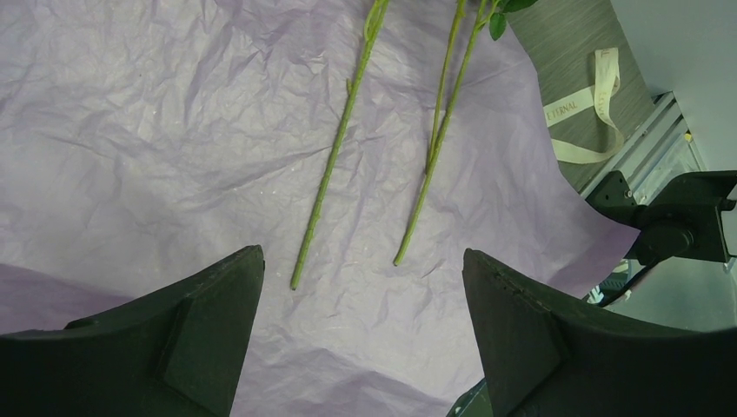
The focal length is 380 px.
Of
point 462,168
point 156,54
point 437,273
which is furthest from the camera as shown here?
point 462,168

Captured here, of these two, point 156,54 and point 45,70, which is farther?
point 156,54

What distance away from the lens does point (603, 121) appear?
0.508m

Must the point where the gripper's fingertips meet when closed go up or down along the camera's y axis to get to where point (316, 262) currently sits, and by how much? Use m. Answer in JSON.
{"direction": "down", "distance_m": 0.027}

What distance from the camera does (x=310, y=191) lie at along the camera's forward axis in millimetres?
319

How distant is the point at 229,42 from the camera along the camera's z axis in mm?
283

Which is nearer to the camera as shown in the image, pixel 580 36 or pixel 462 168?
pixel 462 168

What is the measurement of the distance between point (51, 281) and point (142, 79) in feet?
0.466

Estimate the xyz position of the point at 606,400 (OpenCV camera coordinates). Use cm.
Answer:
(4.0, 3.2, 6.2)

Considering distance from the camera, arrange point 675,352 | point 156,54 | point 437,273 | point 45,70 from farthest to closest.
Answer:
point 437,273
point 156,54
point 45,70
point 675,352

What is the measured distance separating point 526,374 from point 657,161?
2.043ft

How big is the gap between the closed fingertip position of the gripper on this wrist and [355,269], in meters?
0.187

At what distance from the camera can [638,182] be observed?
0.532 m

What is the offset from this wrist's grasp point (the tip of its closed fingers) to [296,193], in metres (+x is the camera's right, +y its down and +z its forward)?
(-0.057, -0.031, 0.164)

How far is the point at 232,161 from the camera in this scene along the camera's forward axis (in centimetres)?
28.9

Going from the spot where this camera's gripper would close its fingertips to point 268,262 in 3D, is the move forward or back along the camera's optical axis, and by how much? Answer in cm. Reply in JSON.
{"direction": "forward", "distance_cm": 15.1}

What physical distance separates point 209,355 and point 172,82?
230 mm

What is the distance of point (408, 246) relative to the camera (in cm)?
35.7

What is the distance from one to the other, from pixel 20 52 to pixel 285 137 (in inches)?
6.51

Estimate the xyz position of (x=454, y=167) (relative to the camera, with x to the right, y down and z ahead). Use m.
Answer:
(0.088, -0.043, 0.387)

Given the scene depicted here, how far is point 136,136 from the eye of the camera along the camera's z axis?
0.253 meters

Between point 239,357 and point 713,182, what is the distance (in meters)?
0.448

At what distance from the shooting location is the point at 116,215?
249 mm

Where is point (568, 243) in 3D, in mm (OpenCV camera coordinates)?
(239, 41, 444)

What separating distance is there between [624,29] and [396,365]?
0.609 meters

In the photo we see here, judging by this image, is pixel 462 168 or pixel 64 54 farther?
pixel 462 168

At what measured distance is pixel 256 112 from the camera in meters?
0.299
